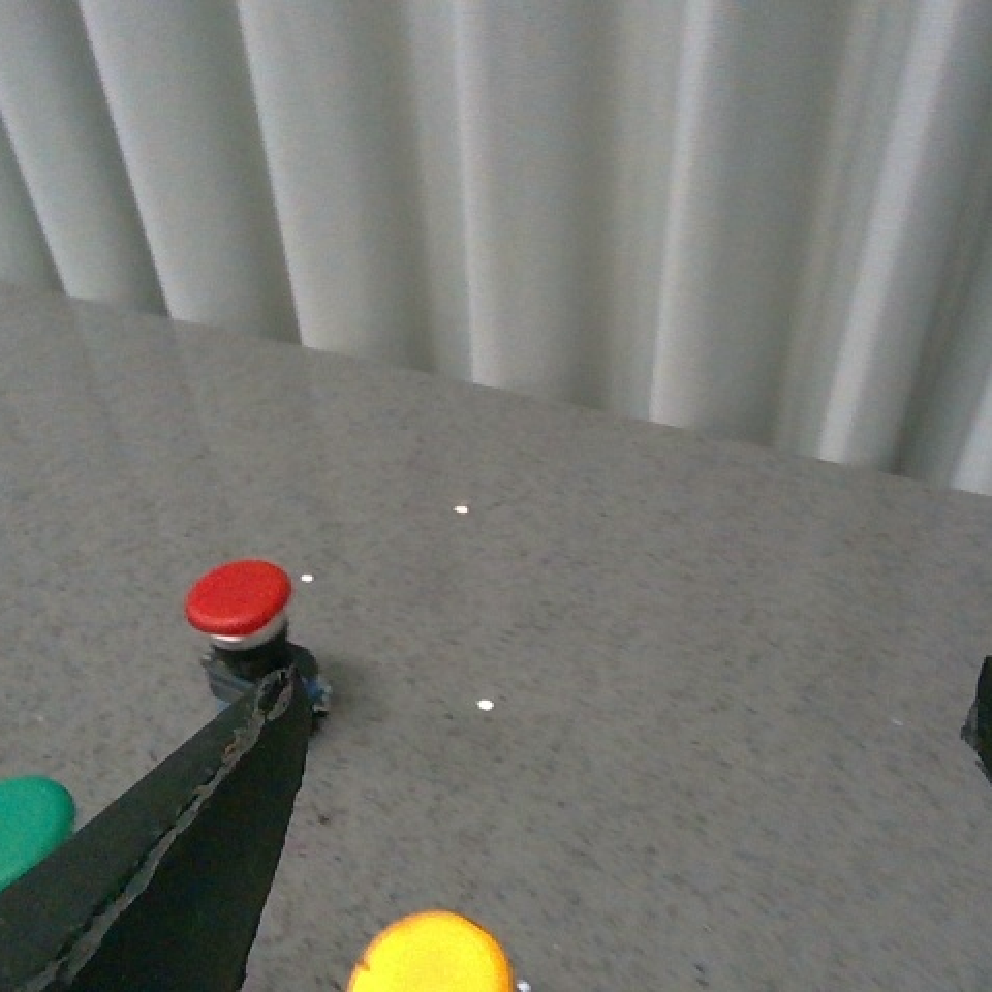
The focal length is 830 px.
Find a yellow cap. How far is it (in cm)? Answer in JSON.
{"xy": [430, 951], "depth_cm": 20.2}
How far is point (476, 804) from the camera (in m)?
0.328
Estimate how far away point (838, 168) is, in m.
0.496
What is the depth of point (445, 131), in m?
0.560
